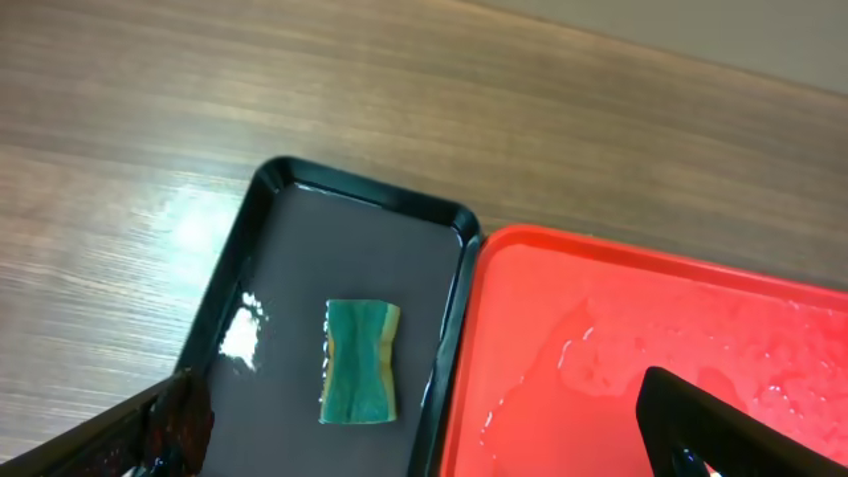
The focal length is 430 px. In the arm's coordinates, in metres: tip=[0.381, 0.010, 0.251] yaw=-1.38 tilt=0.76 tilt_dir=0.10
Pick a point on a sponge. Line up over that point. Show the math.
Sponge: at (361, 361)
Spot straight below the gripper: (394, 379)
Error right in the image ≈ -0.025 m
Error up in the image ≈ 0.013 m
Image right, in the arm's axes = (cos(yaw), sin(yaw)) = (cos(-1.38), sin(-1.38)) = (0.190, -0.982)
Image up, in the arm's axes = (-sin(yaw), cos(yaw)) = (0.982, 0.190)
Move = error right × image right + error up × image up = -0.025 × (0.190, -0.982) + 0.013 × (0.982, 0.190) = (0.008, 0.027) m
New position = tip + move = (0.381, 0.010) + (0.008, 0.027) = (0.389, 0.037) m
Distance to move = √(0.008² + 0.027²) = 0.028 m
Lined up already (within 0.02 m)? 0.028 ≥ 0.02, so no
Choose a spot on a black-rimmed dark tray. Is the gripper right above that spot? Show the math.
Black-rimmed dark tray: at (265, 305)
Spot straight below the gripper: (394, 379)
Error right in the image ≈ -0.106 m
Error up in the image ≈ 0.056 m
Image right, in the arm's axes = (cos(yaw), sin(yaw)) = (cos(-1.38), sin(-1.38)) = (0.190, -0.982)
Image up, in the arm's axes = (-sin(yaw), cos(yaw)) = (0.982, 0.190)
Move = error right × image right + error up × image up = -0.106 × (0.190, -0.982) + 0.056 × (0.982, 0.190) = (0.035, 0.115) m
New position = tip + move = (0.381, 0.010) + (0.035, 0.115) = (0.416, 0.125) m
Distance to move = √(0.035² + 0.115²) = 0.120 m
Lined up (within 0.02 m)? 0.120 ≥ 0.02, so no
